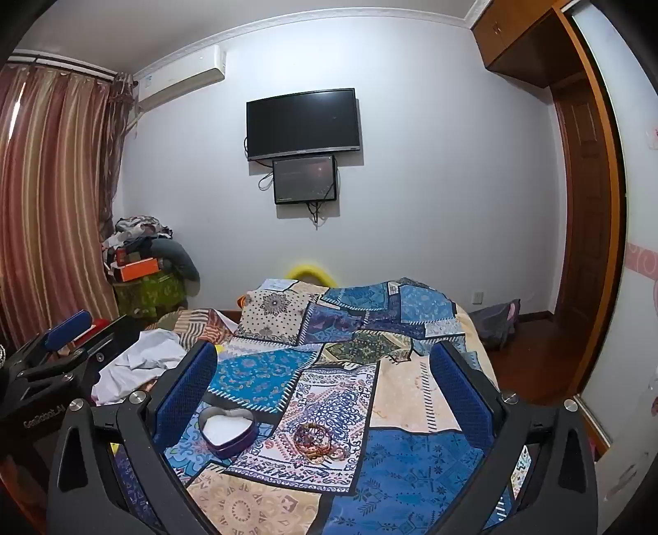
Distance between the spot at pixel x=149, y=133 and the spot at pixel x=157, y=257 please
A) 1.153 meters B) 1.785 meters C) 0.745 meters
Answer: A
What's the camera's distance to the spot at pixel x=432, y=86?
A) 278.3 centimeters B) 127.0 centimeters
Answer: B
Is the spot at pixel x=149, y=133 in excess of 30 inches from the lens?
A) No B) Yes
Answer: B
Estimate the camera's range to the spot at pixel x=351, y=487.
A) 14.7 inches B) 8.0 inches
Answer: B
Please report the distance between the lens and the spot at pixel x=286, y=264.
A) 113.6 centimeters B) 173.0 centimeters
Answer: B
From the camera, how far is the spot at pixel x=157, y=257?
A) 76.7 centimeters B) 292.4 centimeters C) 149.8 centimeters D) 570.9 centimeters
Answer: C
